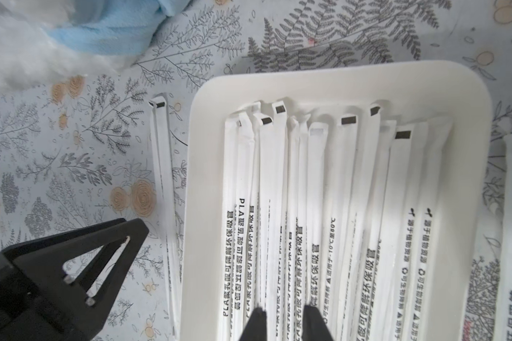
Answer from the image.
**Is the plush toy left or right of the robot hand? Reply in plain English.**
Looks like left.

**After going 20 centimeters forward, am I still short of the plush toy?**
no

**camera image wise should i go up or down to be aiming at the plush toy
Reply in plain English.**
Should be up.

